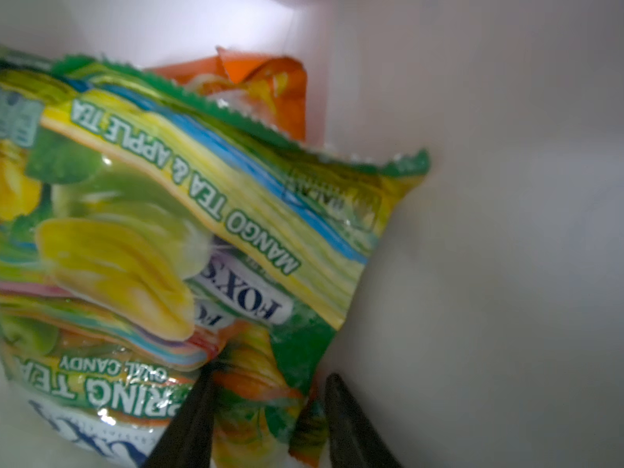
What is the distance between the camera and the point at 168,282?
0.232 feet

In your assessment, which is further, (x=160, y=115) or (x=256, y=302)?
(x=256, y=302)

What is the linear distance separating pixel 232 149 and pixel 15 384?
0.342 ft

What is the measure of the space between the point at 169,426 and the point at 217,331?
2.5 cm

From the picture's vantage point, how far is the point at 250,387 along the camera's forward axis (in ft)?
0.267

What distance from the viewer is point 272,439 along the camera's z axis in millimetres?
84

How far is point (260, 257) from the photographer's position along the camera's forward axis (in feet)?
0.244

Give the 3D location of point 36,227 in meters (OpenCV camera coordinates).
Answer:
(-0.072, -0.002, 0.060)

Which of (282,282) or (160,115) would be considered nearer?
(160,115)

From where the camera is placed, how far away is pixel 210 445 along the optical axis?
6.2cm

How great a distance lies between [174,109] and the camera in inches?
2.34

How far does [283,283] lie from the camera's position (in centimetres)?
7.8

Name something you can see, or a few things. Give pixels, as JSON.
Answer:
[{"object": "orange packet", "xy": [264, 80]}]

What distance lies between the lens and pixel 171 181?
0.196 ft

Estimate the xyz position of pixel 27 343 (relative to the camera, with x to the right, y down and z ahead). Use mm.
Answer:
(-91, 33, 72)

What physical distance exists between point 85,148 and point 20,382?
0.080 metres

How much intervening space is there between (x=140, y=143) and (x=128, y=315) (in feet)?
0.157
